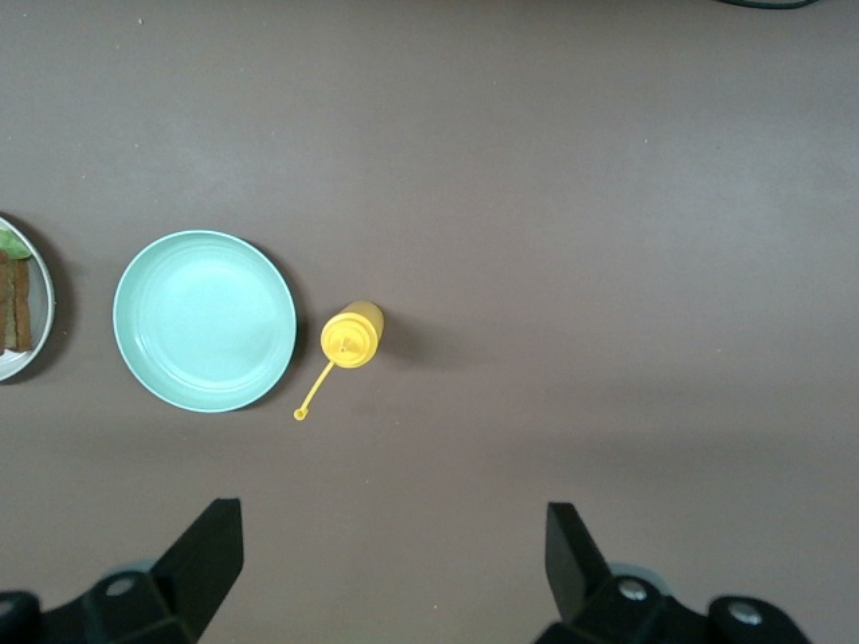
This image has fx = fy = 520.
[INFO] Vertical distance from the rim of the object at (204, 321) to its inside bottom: 2 cm
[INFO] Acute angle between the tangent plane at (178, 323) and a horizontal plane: 2 degrees
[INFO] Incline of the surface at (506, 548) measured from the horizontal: 0 degrees
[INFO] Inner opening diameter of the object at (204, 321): 19 cm
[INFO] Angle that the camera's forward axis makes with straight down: 8 degrees
